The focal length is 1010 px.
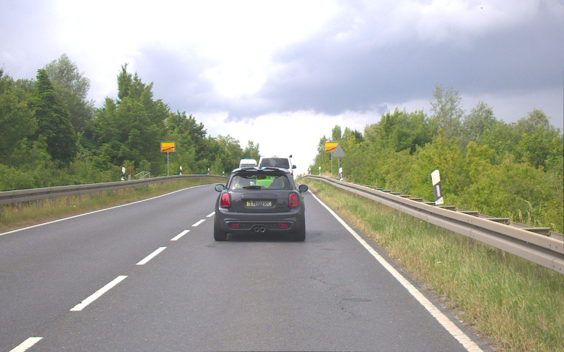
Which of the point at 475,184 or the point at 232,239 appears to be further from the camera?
the point at 475,184

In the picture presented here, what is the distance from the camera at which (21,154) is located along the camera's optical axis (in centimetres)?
4308

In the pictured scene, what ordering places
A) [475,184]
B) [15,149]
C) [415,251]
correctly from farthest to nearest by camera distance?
[15,149], [475,184], [415,251]

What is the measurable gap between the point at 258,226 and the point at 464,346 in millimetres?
10181

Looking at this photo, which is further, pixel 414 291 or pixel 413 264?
pixel 413 264

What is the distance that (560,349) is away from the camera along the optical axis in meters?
7.39

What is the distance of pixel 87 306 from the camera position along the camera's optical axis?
34.1 ft

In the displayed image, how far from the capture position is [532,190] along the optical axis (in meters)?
20.7

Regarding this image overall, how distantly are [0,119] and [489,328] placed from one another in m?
31.8

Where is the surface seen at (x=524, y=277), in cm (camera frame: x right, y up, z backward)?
(271, -117, -1119)

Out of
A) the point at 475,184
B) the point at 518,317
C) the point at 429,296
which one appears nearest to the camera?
the point at 518,317

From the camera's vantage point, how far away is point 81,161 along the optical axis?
164ft

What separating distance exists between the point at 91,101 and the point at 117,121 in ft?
11.2

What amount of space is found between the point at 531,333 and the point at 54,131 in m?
40.4

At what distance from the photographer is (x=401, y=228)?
64.3 ft

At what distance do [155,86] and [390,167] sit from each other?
111 ft

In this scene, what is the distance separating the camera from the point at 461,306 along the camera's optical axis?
406 inches

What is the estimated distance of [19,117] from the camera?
123ft

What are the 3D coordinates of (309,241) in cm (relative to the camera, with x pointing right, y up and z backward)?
(54, -126, -1861)

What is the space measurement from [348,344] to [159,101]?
221ft

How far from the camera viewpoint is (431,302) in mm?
10873

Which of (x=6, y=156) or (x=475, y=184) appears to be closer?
(x=475, y=184)

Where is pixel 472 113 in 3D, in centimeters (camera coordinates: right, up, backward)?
(1359, 411, -7117)
